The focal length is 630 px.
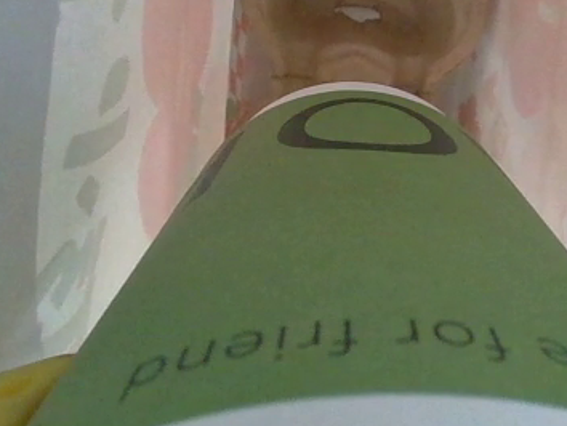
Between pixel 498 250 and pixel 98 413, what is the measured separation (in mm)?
45

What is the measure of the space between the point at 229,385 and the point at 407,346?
1.6 centimetres

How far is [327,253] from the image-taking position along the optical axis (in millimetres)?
71

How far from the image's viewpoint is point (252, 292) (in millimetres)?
67

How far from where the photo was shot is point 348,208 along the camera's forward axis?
80 millimetres

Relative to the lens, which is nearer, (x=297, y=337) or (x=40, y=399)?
(x=297, y=337)

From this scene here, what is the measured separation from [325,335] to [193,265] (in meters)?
0.022

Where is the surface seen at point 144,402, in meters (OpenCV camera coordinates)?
(-0.012, 0.016, 0.058)

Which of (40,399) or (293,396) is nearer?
(293,396)

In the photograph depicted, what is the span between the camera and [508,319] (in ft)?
0.201

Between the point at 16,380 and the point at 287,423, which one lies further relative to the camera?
the point at 16,380

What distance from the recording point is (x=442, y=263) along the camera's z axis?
69 millimetres

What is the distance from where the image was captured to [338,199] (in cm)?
8.2

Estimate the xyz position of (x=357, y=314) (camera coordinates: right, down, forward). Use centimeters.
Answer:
(0.7, 1.0, 6.2)

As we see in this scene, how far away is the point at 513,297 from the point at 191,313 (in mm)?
33

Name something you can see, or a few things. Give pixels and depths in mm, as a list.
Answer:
- takeout coffee [367, 276]: 67 mm

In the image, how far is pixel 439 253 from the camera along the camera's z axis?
0.070 m

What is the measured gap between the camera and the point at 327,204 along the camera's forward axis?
0.268ft
